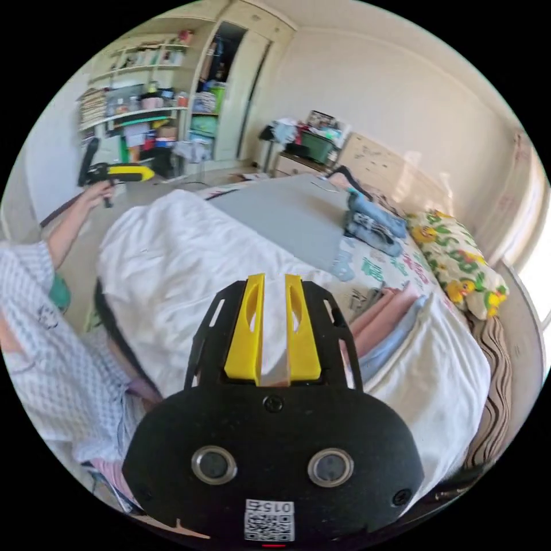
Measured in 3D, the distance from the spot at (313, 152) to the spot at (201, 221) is 2.295 m.
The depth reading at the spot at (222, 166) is 2.442 m.
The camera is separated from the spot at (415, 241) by 1.133 m.
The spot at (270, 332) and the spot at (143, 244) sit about 0.401 m from each other.
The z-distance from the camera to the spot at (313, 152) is 1.862 m.
